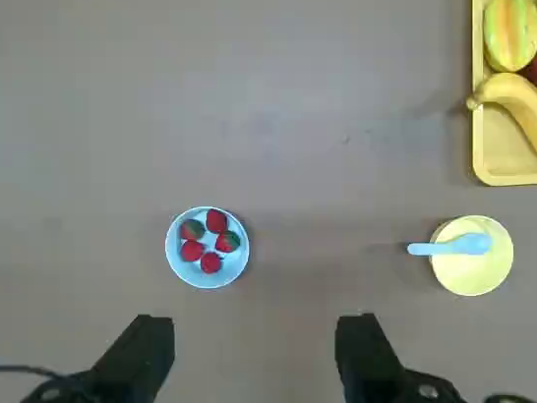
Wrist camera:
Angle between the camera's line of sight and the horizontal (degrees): 83
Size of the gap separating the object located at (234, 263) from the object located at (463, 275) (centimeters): 26
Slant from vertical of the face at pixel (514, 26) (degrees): 52
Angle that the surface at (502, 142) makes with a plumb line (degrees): 89
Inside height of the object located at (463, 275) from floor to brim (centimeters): 4
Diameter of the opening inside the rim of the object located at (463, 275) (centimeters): 11
